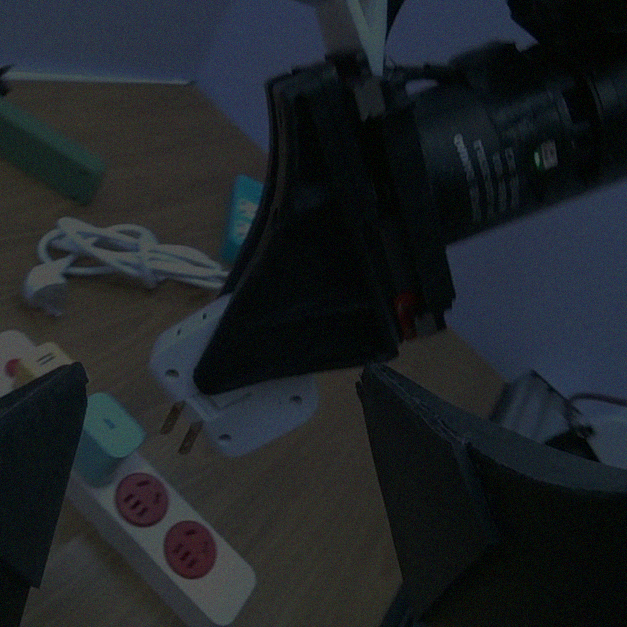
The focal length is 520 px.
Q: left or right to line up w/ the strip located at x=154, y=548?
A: left
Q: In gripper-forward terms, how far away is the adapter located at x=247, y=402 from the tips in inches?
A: around 1.2 inches
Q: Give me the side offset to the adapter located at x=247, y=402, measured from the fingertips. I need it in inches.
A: 0.3 inches to the right
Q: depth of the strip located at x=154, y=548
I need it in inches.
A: around 12.8 inches
